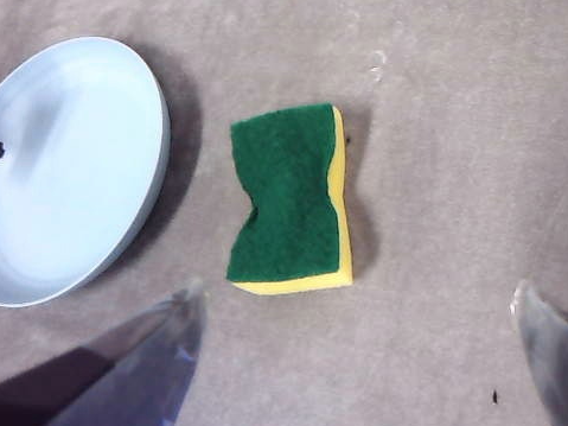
Operator: Estimate the camera's range to the sponge at (289,199). Measure in cm. Leave out the unit.
Robot: 28.8
Operator: Say how far the tool tip is from the plate at (64,166). Measure in cm. Leave out the unit.
Robot: 34.9
Operator: Measure the sideways offset of the sponge at (289,199) from the jaws. Measure in cm.
Robot: left: 3.9
